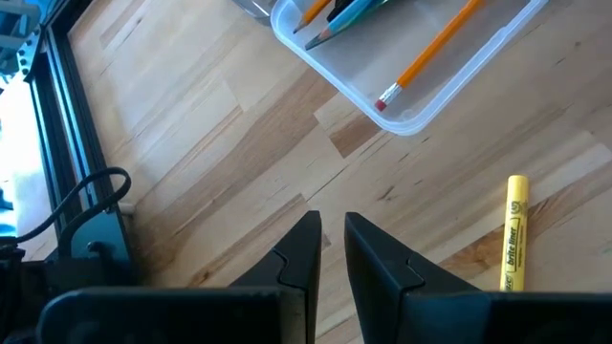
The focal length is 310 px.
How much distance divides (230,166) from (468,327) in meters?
0.236

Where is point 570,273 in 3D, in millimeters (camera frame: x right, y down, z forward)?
(130, 49, 152)

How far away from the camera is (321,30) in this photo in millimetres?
229

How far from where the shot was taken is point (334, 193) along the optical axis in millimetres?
214

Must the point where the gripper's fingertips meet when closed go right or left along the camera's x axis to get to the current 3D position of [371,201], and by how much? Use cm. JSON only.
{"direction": "right", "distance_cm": 3.1}

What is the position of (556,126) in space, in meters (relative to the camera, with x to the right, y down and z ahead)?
(0.132, -0.026, 0.164)

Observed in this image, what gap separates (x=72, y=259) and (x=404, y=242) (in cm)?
26.0

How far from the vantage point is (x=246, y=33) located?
27.6 cm

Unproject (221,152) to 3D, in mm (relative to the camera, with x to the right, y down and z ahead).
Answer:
(-75, -19, 267)

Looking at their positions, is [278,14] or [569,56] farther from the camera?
[278,14]

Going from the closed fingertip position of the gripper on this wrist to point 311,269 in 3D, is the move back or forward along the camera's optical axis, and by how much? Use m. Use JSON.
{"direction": "back", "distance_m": 0.044}

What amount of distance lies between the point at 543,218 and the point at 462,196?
0.040 meters

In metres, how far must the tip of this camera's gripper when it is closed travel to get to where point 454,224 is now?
0.102

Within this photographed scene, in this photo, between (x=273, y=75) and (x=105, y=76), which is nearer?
(x=273, y=75)

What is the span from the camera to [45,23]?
42.1 cm

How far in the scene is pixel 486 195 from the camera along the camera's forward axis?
0.173 m

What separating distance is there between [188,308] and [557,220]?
0.187 meters

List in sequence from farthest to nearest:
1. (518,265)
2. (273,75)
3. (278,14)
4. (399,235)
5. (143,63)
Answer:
(143,63) → (273,75) → (278,14) → (399,235) → (518,265)

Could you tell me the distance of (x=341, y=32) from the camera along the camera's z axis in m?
0.229

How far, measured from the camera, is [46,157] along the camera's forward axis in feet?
1.219

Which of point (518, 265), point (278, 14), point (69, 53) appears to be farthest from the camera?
point (69, 53)

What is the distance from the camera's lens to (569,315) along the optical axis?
1.40 inches

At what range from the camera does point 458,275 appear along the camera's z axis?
17.3 centimetres

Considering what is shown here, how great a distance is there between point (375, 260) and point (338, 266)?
137 mm

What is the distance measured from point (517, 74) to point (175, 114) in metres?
0.280

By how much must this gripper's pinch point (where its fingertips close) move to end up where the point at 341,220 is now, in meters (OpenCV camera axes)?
(0.013, 0.012, 0.099)

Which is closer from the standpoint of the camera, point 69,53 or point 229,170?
point 229,170
